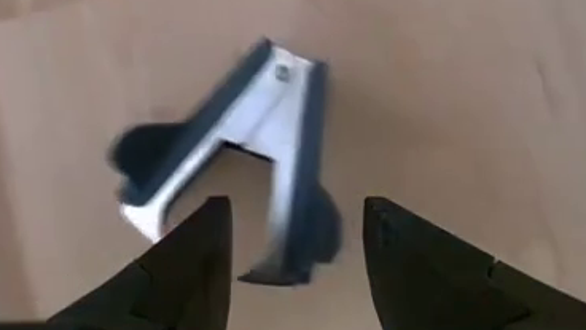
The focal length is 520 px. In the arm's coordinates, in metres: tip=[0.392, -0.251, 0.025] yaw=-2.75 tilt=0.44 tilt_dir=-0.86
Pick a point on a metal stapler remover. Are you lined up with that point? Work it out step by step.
Metal stapler remover: at (258, 115)
Going straight down, the gripper lands at: (301, 224)
Error right in the image ≈ -0.010 m
Error up in the image ≈ 0.024 m
Image right, in the arm's axes = (cos(yaw), sin(yaw)) = (cos(-2.75), sin(-2.75)) = (-0.924, -0.382)
Image up, in the arm's axes = (-sin(yaw), cos(yaw)) = (0.382, -0.924)
Move = error right * image right + error up * image up = -0.010 * (-0.924, -0.382) + 0.024 * (0.382, -0.924) = (0.018, -0.018) m
New position = tip + move = (0.392, -0.251) + (0.018, -0.018) = (0.410, -0.269) m
Distance to move = sqrt(0.018^2 + (-0.018)^2) = 0.025 m
Lined up (within 0.02 m)? 0.025 >= 0.02, so no
